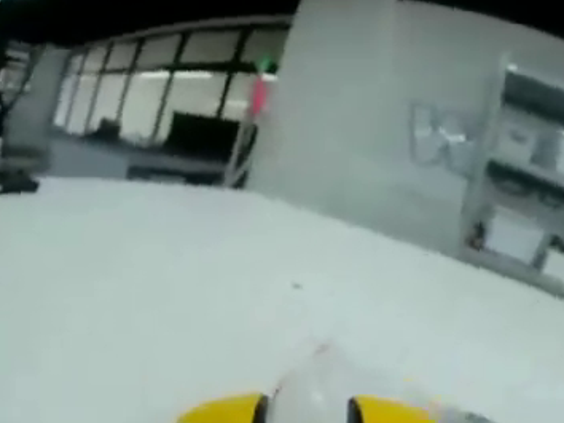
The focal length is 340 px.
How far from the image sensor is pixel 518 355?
248 millimetres

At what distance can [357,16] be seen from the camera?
2.426m

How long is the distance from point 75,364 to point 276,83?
278.7 cm

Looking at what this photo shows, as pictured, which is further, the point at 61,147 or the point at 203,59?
the point at 203,59

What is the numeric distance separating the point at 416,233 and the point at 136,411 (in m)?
1.113

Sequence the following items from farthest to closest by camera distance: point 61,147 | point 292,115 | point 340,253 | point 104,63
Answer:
point 104,63 → point 292,115 → point 61,147 → point 340,253

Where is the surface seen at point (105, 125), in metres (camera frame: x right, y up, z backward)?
(-1.312, 0.664, -2.233)

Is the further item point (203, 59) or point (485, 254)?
point (203, 59)

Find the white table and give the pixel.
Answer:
(5, 324)

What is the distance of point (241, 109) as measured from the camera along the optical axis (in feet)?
12.122

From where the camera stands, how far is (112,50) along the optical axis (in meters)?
4.681

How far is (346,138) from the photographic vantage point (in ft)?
8.246

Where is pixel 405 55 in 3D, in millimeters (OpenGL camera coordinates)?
(948, 1249, -2342)

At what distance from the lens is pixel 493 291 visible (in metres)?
0.532

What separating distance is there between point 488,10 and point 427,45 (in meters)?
0.644

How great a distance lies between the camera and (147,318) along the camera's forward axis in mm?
183

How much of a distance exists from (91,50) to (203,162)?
175.59 inches

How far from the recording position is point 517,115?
1929mm
